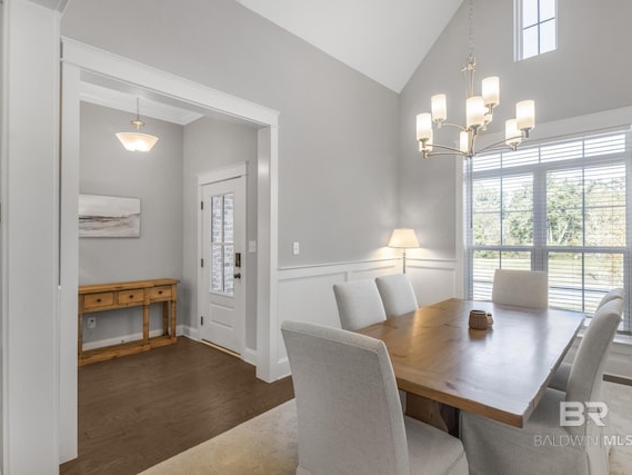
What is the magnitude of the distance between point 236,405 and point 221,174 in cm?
250

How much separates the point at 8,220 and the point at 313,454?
1656 mm

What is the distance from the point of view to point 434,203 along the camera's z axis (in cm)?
451

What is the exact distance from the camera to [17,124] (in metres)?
1.62

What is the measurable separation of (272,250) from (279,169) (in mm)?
745

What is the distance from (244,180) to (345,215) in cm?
116

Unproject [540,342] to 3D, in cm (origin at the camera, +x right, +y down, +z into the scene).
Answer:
(122, 57, 197)

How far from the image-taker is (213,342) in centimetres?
434

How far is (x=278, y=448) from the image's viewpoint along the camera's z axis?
2212mm

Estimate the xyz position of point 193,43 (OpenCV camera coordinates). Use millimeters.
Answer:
(-910, -1439, 2694)

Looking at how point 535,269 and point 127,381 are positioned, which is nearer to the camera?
point 127,381

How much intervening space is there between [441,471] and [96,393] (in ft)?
9.32

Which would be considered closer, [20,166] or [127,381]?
[20,166]

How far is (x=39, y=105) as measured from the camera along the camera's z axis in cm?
168

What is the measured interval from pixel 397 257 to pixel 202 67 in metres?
3.20

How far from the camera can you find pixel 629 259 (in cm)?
337

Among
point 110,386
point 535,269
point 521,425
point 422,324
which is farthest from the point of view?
point 535,269

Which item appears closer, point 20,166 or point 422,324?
point 20,166

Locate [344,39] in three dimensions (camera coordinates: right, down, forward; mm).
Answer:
(298, -2042, 3741)

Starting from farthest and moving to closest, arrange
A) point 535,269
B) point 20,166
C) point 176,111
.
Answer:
point 176,111 → point 535,269 → point 20,166

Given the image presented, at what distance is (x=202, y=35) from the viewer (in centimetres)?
275

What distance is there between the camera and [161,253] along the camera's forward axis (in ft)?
15.4

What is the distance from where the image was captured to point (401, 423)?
1213mm
